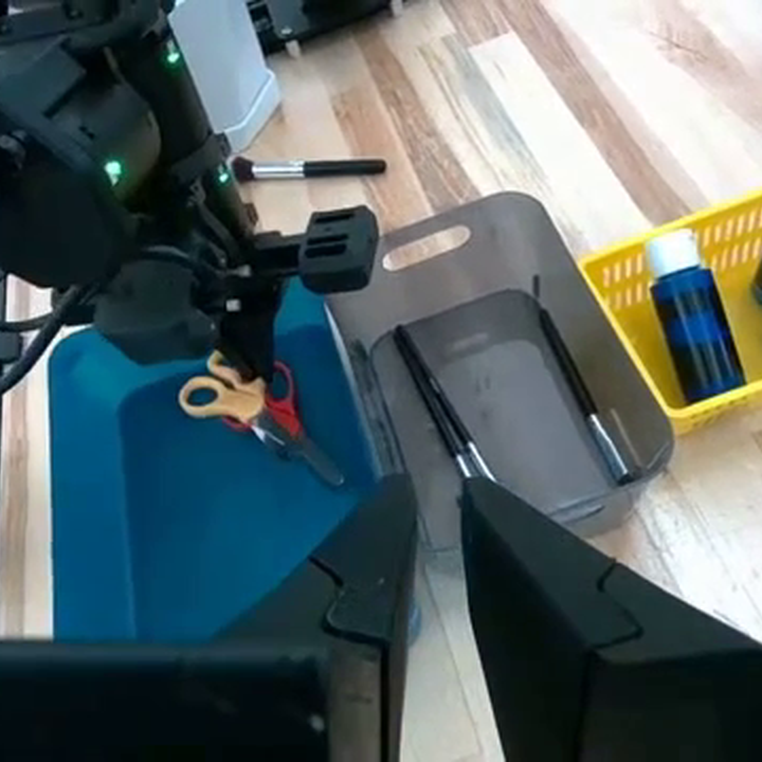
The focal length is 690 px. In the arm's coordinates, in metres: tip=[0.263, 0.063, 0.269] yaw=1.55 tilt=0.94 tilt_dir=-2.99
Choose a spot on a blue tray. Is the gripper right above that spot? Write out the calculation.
Blue tray: pixel (193, 517)
Spot straight below the gripper: (532, 716)
Gap right in the picture ≈ -0.201 m
Gap up in the picture ≈ 0.122 m
Picture right, in the arm's axes = (cos(yaw), sin(yaw)) = (cos(1.55), sin(1.55)) = (0.021, 1.000)
Picture up, in the arm's axes = (-sin(yaw), cos(yaw)) = (-1.000, 0.021)
Move = gap right × picture right + gap up × picture up = -0.201 × (0.021, 1.000) + 0.122 × (-1.000, 0.021) = (-0.126, -0.198) m
Goal = tip + move = (0.263, 0.063) + (-0.126, -0.198) = (0.137, -0.135) m
Distance to move = √((-0.126)² + (-0.198)²) = 0.235 m
Lined up (within 0.02 m)? 0.235 ≥ 0.02, so no
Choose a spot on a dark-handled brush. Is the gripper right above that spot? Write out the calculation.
Dark-handled brush: pixel (451, 430)
Spot straight below the gripper: (532, 716)
Gap right in the picture ≈ -0.029 m
Gap up in the picture ≈ 0.159 m
Picture right, in the arm's axes = (cos(yaw), sin(yaw)) = (cos(1.55), sin(1.55)) = (0.021, 1.000)
Picture up, in the arm's axes = (-sin(yaw), cos(yaw)) = (-1.000, 0.021)
Move = gap right × picture right + gap up × picture up = -0.029 × (0.021, 1.000) + 0.159 × (-1.000, 0.021) = (-0.160, -0.026) m
Goal = tip + move = (0.263, 0.063) + (-0.160, -0.026) = (0.103, 0.037) m
Distance to move = √((-0.160)² + (-0.026)²) = 0.162 m
Lined up (within 0.02 m)? 0.162 ≥ 0.02, so no
